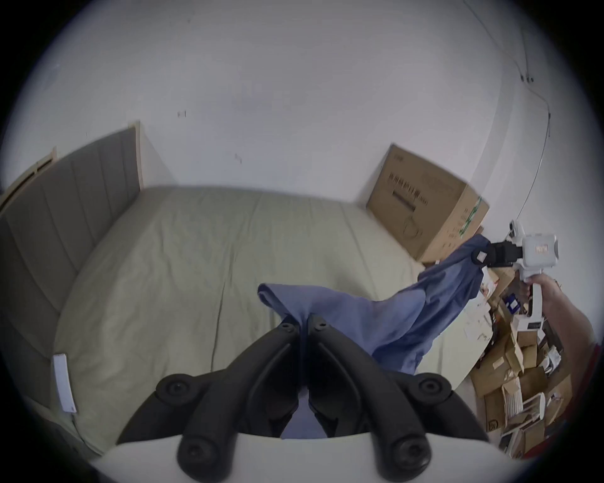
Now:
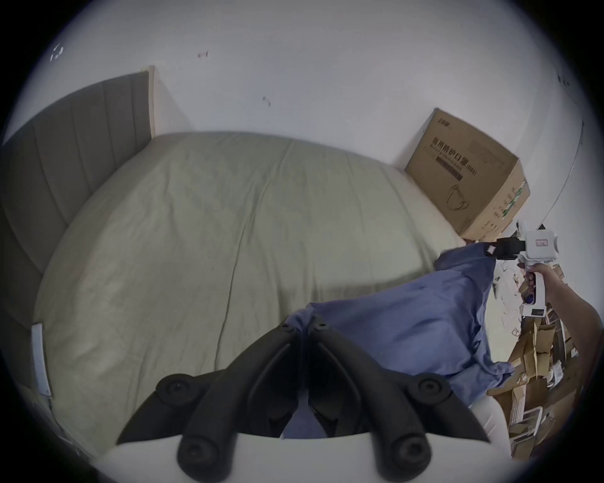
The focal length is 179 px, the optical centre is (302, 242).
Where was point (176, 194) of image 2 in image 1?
[171, 253]
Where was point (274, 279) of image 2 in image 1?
[248, 317]
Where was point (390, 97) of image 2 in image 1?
[347, 142]
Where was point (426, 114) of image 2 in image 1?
[383, 151]
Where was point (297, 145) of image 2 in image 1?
[265, 197]
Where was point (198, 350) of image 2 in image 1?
[201, 367]
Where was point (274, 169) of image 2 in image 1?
[245, 227]
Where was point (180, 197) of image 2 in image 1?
[174, 256]
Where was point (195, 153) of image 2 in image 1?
[180, 212]
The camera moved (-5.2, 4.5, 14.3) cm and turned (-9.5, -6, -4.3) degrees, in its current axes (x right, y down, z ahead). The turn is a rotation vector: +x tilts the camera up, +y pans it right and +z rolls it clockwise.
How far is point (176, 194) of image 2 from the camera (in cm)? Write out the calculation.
Match in image 1: (171, 253)
Lens distortion: too large to triangulate
Depth by eye ~ 36.5 cm
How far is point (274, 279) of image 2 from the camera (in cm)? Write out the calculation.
Match in image 1: (248, 317)
Lens distortion: too large to triangulate
Depth by eye ~ 29.5 cm
